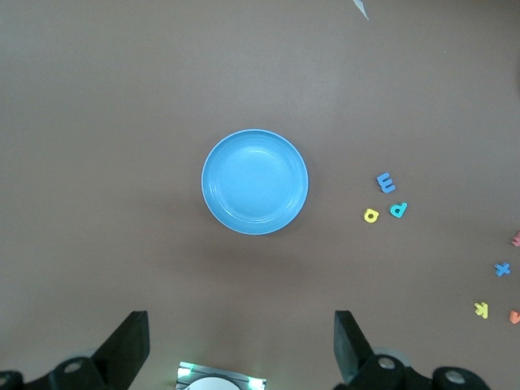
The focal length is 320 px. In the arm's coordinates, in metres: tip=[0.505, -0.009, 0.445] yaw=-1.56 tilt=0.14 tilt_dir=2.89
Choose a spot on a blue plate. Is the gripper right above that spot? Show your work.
Blue plate: at (255, 178)
Going straight down, the gripper lands at: (265, 178)
Gap right in the picture ≈ -0.019 m
Gap up in the picture ≈ 0.001 m
Picture right, in the arm's axes = (cos(yaw), sin(yaw)) = (cos(-1.56), sin(-1.56)) = (0.011, -1.000)
Picture up, in the arm's axes = (-sin(yaw), cos(yaw)) = (1.000, 0.011)
Move = gap right × picture right + gap up × picture up = -0.019 × (0.011, -1.000) + 0.001 × (1.000, 0.011) = (0.001, 0.019) m
Goal = tip + move = (0.505, -0.009) + (0.001, 0.019) = (0.506, 0.010) m
Distance to move = √(0.001² + 0.019²) = 0.019 m
Lined up (within 0.02 m)? 0.019 < 0.02, so yes
